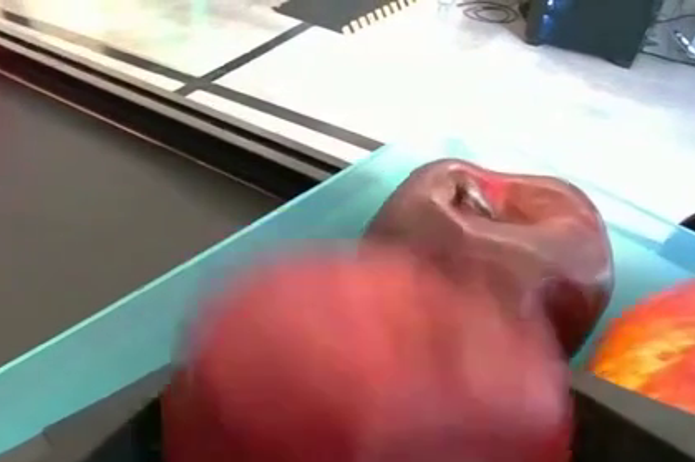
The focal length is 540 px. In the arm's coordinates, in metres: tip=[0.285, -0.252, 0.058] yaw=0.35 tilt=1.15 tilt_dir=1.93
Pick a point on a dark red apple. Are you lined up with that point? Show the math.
Dark red apple: pixel (372, 421)
Going straight down, the gripper lands at: (355, 389)
Error right in the image ≈ -0.001 m
Error up in the image ≈ -0.025 m
Image right, in the arm's axes = (cos(yaw), sin(yaw)) = (cos(0.35), sin(0.35)) = (0.939, 0.343)
Image up, in the arm's axes = (-sin(yaw), cos(yaw)) = (-0.343, 0.939)
Move = error right × image right + error up × image up = -0.001 × (0.939, 0.343) + (-0.025) × (-0.343, 0.939) = (0.008, -0.024) m
Goal = tip + move = (0.285, -0.252) + (0.008, -0.024) = (0.293, -0.276) m
Distance to move = √(0.008² + (-0.024)²) = 0.025 m
Lined up (within 0.02 m)? 0.025 ≥ 0.02, so no
